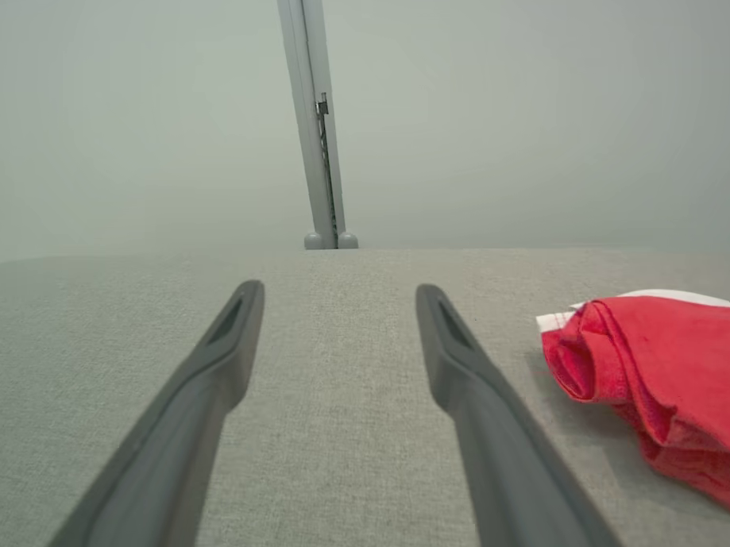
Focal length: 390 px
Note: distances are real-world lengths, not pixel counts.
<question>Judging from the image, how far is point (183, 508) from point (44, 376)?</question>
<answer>0.342 m.</answer>
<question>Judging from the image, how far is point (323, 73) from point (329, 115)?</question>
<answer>0.065 m.</answer>
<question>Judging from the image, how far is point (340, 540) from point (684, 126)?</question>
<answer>0.712 m.</answer>
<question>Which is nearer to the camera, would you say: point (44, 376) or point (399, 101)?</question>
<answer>Point (44, 376).</answer>
